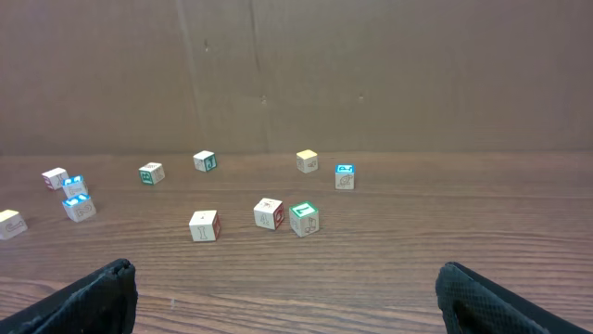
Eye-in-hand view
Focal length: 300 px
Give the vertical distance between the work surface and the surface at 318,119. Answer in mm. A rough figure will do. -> around 70 millimetres
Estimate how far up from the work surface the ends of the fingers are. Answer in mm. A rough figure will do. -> around 184 millimetres
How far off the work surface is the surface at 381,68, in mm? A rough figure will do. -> around 164 millimetres
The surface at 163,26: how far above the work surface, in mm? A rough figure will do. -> around 265 millimetres
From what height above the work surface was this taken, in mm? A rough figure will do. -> around 257 millimetres
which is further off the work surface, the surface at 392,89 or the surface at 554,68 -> the surface at 554,68
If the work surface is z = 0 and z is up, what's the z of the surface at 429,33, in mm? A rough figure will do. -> around 218 millimetres
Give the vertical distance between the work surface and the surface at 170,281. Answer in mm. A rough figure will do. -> around 0 millimetres
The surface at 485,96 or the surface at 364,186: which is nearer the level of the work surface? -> the surface at 364,186
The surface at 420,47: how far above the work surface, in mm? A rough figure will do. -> around 196 millimetres
